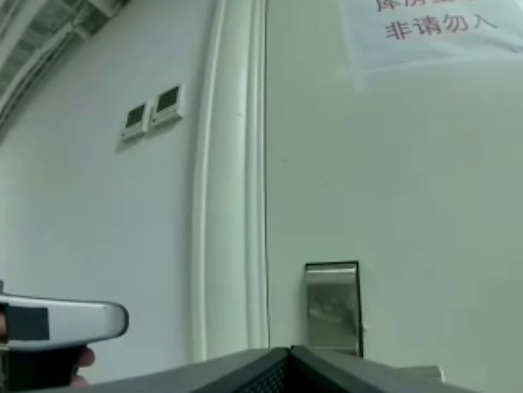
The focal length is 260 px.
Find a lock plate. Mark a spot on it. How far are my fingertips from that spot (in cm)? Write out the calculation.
Where the fingertips would meet: at (274, 344), depth ~ 10.7 cm
Lock plate: at (333, 307), depth ~ 30.6 cm
Forward = object depth - fingertip depth = 30.6 - 10.7 = 19.9 cm
Right of the fingertips ~ 6.1 cm
Down from the fingertips ~ 4.9 cm
Distance = sqrt(forward**2 + right**2 + down**2) = sqrt(19.9**2 + 6.1**2 + 4.9**2) = 21.4 cm
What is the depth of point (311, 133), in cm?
36.0
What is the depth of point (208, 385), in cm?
7.1
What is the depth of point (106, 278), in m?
0.492
